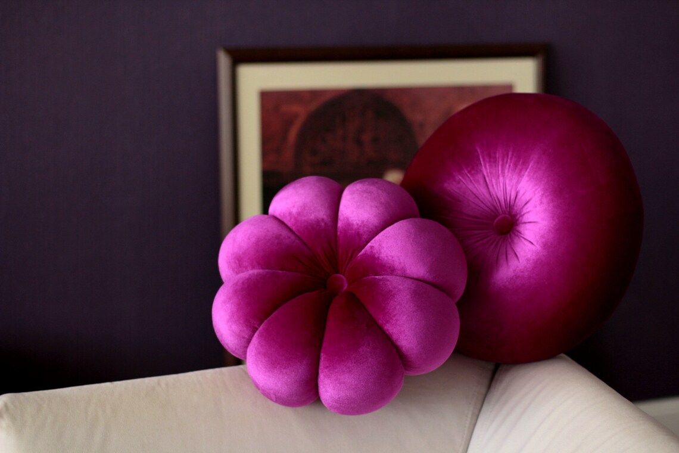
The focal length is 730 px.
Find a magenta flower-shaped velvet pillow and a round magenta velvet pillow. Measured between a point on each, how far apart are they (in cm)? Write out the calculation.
Magenta flower-shaped velvet pillow: at (339, 295), depth ≈ 93.8 cm
Round magenta velvet pillow: at (531, 220), depth ≈ 98.7 cm
Difference in the image plane ≈ 27.6 cm
Depth difference = 98.7 - 93.8 = 4.9 cm
Straight-line distance = sqrt(difference in the image plane^2 + depth difference^2) = sqrt(27.6^2 + 4.9^2) = 28.0 cm
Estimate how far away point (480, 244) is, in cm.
102.2
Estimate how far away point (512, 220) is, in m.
1.015
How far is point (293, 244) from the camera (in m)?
0.968
